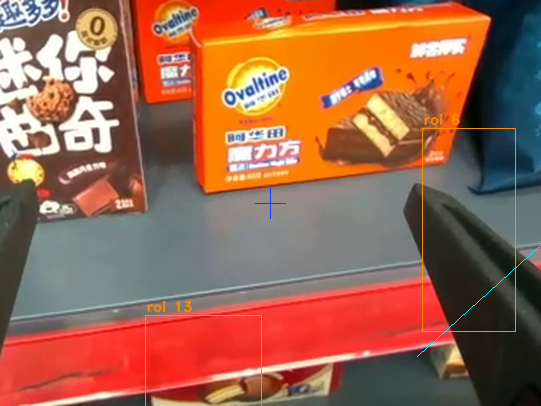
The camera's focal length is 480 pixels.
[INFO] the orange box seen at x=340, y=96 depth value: 29.9 centimeters.
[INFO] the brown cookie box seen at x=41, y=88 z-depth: 23.4 centimeters.
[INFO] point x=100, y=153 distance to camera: 26.4 centimeters.
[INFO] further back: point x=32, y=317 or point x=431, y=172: Point x=431, y=172.
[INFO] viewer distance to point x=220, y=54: 25.9 centimeters.
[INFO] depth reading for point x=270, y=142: 30.1 centimeters.
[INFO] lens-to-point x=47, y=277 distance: 24.9 centimeters.
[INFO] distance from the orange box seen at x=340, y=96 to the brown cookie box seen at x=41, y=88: 17.2 centimeters.
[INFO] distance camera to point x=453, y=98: 32.3 centimeters.
